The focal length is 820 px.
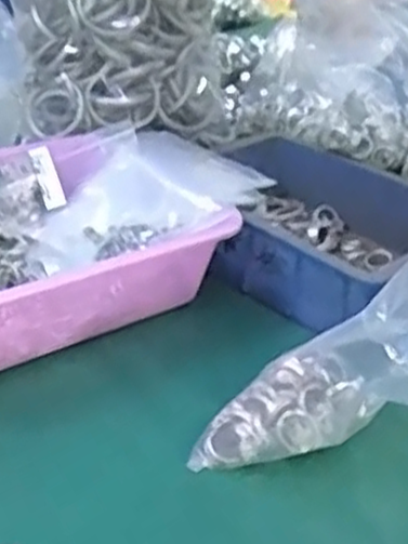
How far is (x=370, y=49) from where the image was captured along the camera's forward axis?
0.859 m

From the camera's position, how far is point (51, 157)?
2.335 feet

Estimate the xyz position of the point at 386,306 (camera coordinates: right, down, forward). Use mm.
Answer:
(97, 18, 436)

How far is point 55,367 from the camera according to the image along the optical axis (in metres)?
0.572

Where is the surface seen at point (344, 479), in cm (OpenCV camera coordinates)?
(8.4, 12.4, 49.3)

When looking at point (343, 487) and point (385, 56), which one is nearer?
point (343, 487)

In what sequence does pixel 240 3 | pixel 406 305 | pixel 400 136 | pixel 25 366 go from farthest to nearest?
pixel 240 3, pixel 400 136, pixel 25 366, pixel 406 305

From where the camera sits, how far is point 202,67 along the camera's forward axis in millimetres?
829

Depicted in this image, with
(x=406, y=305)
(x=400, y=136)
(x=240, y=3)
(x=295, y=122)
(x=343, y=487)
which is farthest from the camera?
(x=240, y=3)

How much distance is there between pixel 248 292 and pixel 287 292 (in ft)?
0.127

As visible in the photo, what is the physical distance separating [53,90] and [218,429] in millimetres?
426

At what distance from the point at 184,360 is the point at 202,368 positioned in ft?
0.050

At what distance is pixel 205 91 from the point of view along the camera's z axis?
2.705 ft

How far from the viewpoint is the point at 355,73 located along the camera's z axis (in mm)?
881

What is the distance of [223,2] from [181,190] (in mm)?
784

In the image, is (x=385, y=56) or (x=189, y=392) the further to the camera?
(x=385, y=56)

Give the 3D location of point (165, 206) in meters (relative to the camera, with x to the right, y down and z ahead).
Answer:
(-0.031, -0.053, 0.648)

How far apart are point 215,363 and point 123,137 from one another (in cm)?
22.8

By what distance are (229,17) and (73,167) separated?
2.467ft

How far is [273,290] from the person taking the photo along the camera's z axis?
2.129 ft

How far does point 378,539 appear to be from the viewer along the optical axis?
45.7cm

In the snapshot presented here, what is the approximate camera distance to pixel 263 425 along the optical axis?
503 millimetres

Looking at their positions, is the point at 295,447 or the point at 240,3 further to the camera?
the point at 240,3
